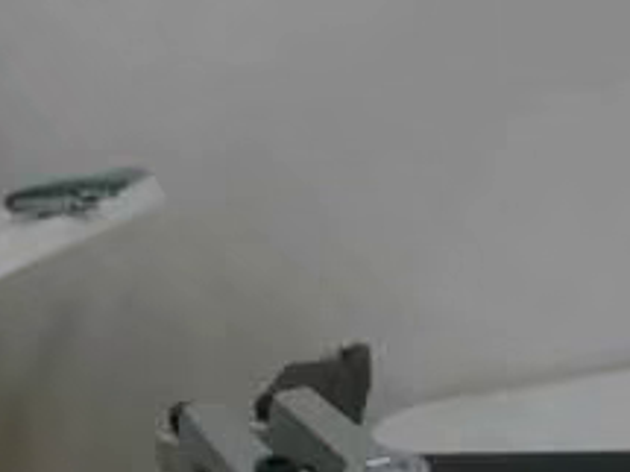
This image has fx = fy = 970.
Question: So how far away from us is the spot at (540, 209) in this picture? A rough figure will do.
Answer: 67 centimeters

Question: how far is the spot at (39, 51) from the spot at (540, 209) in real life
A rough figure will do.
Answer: 39 centimeters

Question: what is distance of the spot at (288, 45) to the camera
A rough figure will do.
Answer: 70 centimeters

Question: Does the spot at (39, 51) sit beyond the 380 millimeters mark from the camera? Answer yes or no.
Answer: yes

